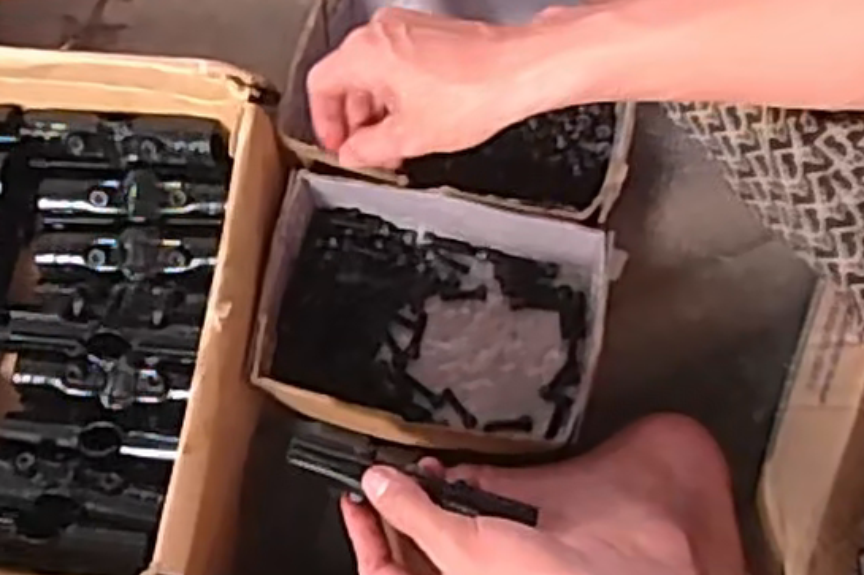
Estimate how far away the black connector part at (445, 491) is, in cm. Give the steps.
Endpoints: (287, 448), (537, 521)
Actual size ≈ 13.3 cm
Size in pixels = √((537 - 287)² + (521 - 448)²) = 260 px
Focal length ≈ 1080 px
Depth = focal length × actual size / size in pixels = 1080 × 13.3 / 260 = 55.2 cm
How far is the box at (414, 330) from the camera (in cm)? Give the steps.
Endpoints: (261, 288), (598, 361)
Actual size ≈ 21.5 cm
Size in pixels = √((598 - 261)² + (361 - 288)²) = 345 px
Depth = focal length × actual size / size in pixels = 1080 × 21.5 / 345 = 67.3 cm
